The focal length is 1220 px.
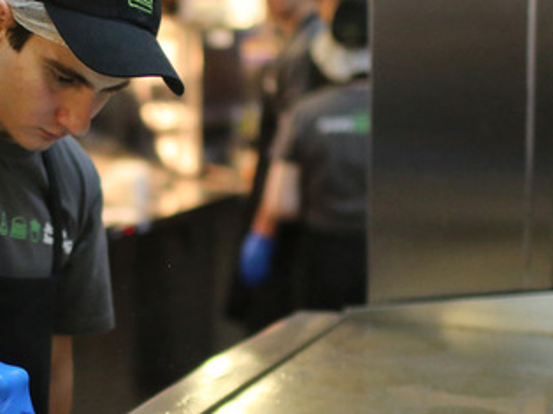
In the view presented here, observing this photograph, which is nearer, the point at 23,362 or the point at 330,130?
the point at 23,362

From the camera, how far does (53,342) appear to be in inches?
76.9

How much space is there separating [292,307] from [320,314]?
1.76 metres

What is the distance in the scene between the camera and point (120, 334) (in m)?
2.32

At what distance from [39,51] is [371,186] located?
4.13ft

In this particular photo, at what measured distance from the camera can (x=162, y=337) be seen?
3542 mm

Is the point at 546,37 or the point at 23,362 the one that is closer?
the point at 23,362

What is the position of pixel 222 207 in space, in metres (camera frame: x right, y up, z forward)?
(-0.25, 0.00, 5.61)

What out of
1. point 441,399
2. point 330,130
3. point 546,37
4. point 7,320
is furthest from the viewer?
point 330,130

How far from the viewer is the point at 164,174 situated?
6.04 m

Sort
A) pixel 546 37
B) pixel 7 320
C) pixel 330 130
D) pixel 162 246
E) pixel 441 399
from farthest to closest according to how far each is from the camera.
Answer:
pixel 162 246 → pixel 330 130 → pixel 546 37 → pixel 441 399 → pixel 7 320

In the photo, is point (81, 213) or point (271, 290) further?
point (271, 290)

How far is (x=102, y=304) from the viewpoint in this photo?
1944mm

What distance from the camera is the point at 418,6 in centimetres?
263

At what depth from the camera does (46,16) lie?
151cm

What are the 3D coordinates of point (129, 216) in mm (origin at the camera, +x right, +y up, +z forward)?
(-567, -37, 4673)

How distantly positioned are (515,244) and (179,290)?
8.41 ft

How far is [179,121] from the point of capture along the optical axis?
7.13m

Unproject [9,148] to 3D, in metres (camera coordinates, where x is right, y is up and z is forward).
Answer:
(-0.37, 0.08, 1.68)

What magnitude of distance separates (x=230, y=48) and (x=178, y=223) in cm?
332

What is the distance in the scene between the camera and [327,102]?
157 inches

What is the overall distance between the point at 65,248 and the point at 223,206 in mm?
3821

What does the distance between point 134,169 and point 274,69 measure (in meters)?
0.80
